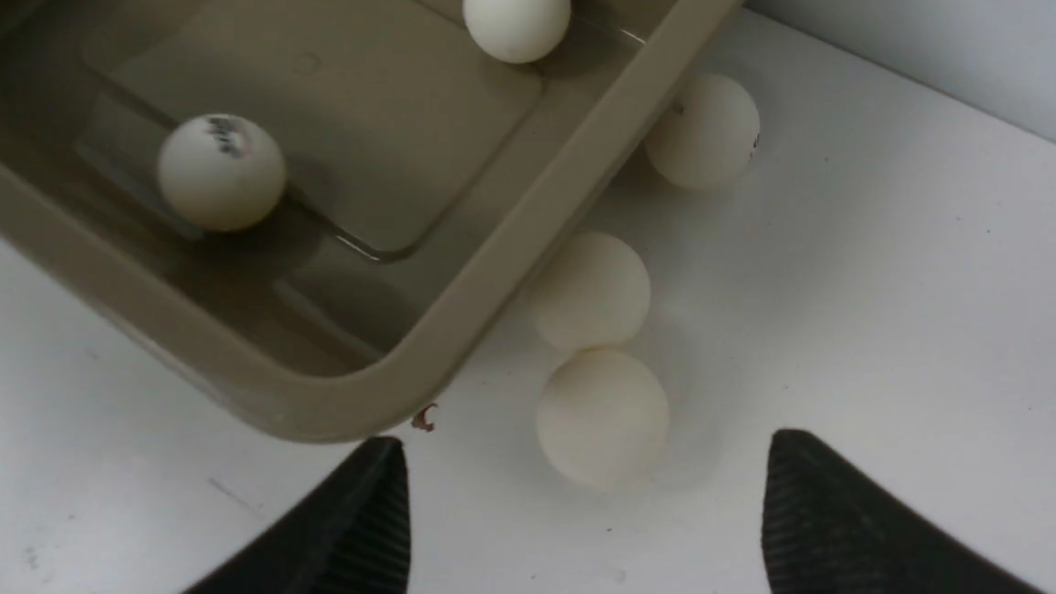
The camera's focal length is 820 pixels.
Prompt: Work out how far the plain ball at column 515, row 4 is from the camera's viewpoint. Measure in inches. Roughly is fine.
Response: 12 in

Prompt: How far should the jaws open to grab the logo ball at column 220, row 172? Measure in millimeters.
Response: 41 mm

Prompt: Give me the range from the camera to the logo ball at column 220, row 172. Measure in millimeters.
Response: 275 mm

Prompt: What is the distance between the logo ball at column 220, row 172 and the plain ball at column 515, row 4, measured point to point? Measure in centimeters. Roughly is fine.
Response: 12 cm

